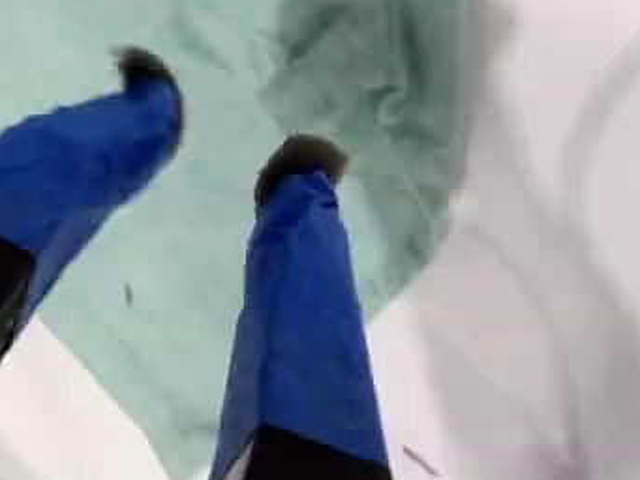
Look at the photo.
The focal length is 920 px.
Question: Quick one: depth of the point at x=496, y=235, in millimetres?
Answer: I'd say 334 millimetres.

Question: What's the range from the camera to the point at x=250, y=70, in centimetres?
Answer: 34.2 centimetres from the camera.

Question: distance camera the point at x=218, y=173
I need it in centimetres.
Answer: 36.7 centimetres from the camera.

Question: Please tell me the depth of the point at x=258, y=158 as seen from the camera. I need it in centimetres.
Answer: Around 35.9 centimetres.

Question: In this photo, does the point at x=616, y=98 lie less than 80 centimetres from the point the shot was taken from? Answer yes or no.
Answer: yes

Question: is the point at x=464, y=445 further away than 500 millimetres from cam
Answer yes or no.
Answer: no

